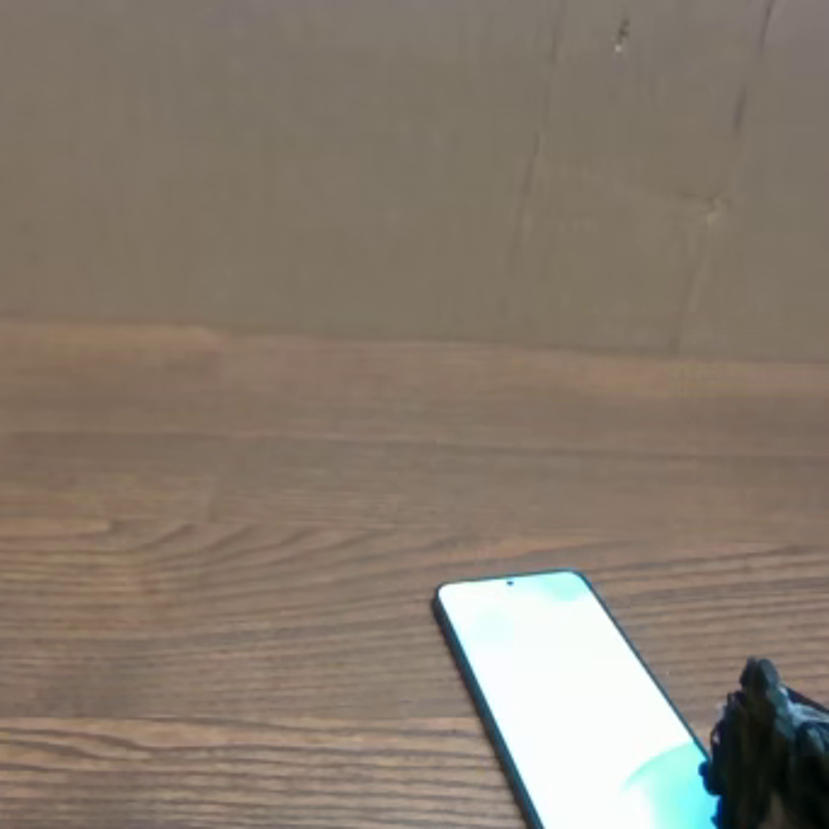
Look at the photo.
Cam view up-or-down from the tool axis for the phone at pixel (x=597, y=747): down
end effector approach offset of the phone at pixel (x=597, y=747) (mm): 144
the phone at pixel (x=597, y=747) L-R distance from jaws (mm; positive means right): +90
